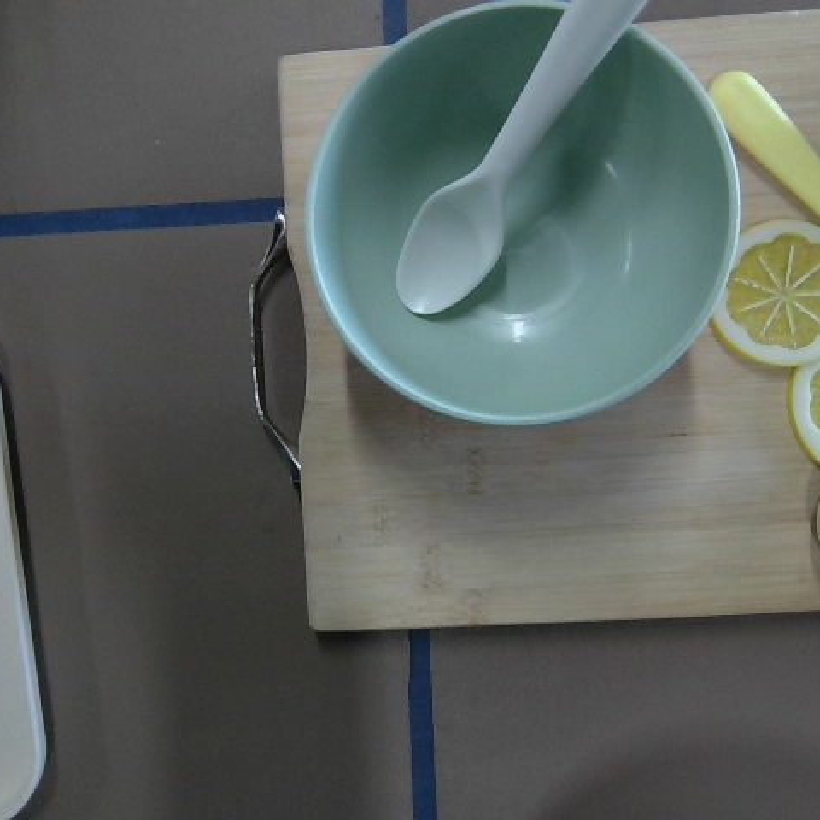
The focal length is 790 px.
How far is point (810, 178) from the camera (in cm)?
31.2
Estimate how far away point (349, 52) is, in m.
0.33
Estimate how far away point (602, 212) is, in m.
0.29
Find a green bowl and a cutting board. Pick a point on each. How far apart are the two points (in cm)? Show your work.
Green bowl: at (602, 291), depth ≈ 28.8 cm
Cutting board: at (665, 504), depth ≈ 31.6 cm
Gap in the image plane ≈ 8.7 cm
Depth gap = 31.6 − 28.8 = 2.8 cm
Straight-line distance = √(gap in the image plane² + depth gap²) = √(8.7² + 2.8²) = 9.1 cm
